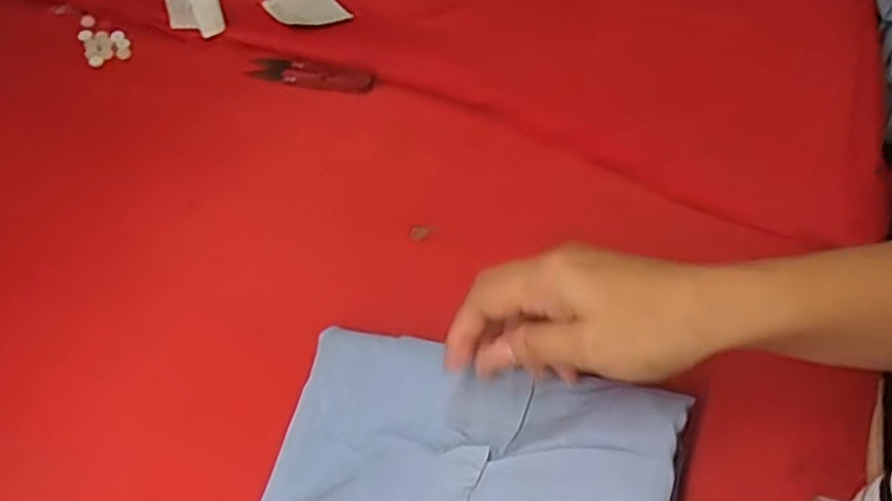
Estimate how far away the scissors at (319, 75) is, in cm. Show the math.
Edge pixels: (253, 63), (376, 82)
Actual size parallel to the image plane ~ 9.6 cm
Apparent size = sqrt((376 - 253)**2 + (82 - 63)**2) = 124 px
Focal length ~ 750 px
Depth = focal length * actual size / apparent size = 750 * 9.6 / 124 = 58.1 cm
